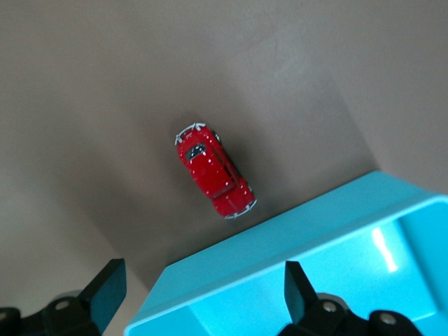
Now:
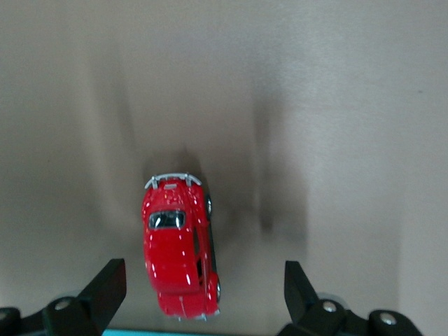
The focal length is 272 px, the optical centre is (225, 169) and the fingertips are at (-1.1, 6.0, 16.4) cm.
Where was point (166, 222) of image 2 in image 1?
[195, 152]
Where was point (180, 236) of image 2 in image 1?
[208, 159]
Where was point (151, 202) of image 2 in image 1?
[182, 149]
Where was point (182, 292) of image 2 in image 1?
[225, 191]
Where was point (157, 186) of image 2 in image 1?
[181, 139]
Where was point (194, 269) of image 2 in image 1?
[223, 172]
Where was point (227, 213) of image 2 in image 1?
[230, 137]
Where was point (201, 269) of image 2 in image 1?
[229, 171]
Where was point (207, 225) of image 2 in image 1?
[221, 148]
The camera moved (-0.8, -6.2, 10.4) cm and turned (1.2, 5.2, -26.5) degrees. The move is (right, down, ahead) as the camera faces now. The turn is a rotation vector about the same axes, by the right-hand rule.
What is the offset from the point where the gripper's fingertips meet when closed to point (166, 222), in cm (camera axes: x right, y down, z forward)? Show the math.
Match in image 1: (195, 152)
Lens distortion: small
Corrected for the turn = (195, 152) rotated by (-1.2, -5.2, 26.5) degrees = (180, 140)
Disparity in y = 140 - 222 = -82 px
Pixels from centre = 140 - 169 = -29 px
Depth = (focal length · move down - pixels from centre · move ahead) / disparity = (272 · (-6.2) - (-29) · 10.4) / (-82) = (-1686.4 - (-301.6)) / (-82) = -1384.8 / (-82) = 16.9 cm
Right of the camera = (x - centre x) · depth / focal length = (166 - 225) · 16.9 / 272 = -3.7 cm
Down from the camera = (y - centre y) · depth / focal length = (222 - 169) · 16.9 / 272 = 3.3 cm
From the fingertips = (right, down, depth) - fingertips = (-3.7, 3.3, 16.9) - (-1.1, 6.0, 16.4) = (-2.6, -2.7, 0.5) cm
Between the fingers? no
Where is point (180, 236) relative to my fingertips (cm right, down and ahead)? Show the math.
Match in image 1: (208, 159)
Lens distortion: small
Corrected for the turn = (208, 159) rotated by (-1.2, -5.2, 26.5) degrees = (189, 152)
Disparity in y = 152 - 236 = -84 px
Pixels from centre = 152 - 169 = -17 px
Depth = (focal length · move down - pixels from centre · move ahead) / disparity = (272 · (-6.2) - (-17) · 10.4) / (-84) = (-1686.4 - (-176.8)) / (-84) = -1509.6 / (-84) = 18.0 cm
Right of the camera = (x - centre x) · depth / focal length = (180 - 225) · 18.0 / 272 = -3.0 cm
Down from the camera = (y - centre y) · depth / focal length = (236 - 169) · 18.0 / 272 = 4.4 cm
From the fingertips = (right, down, depth) - fingertips = (-3.0, 4.4, 18.0) - (-1.1, 6.0, 16.4) = (-1.9, -1.6, 1.6) cm
Between the fingers? no
